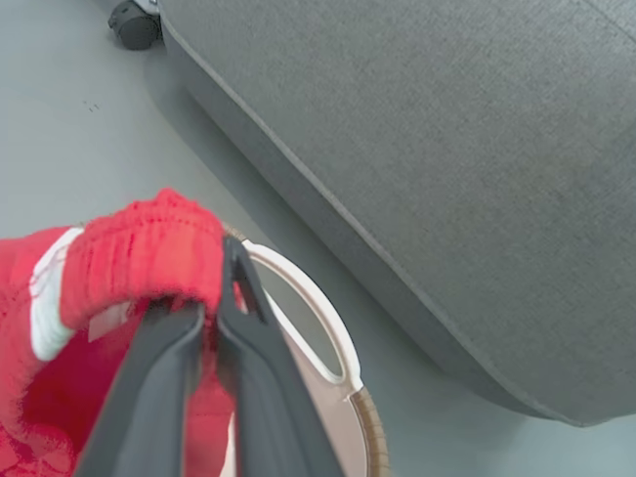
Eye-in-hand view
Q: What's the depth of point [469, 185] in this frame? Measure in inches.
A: 13.8 inches
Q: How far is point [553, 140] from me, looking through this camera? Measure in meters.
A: 0.315 meters
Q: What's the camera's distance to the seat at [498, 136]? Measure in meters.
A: 0.327 meters
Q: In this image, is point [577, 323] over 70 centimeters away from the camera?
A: no
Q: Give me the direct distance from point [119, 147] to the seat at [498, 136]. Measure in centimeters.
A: 35.8 centimeters
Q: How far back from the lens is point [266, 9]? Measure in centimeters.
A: 37.6 centimeters
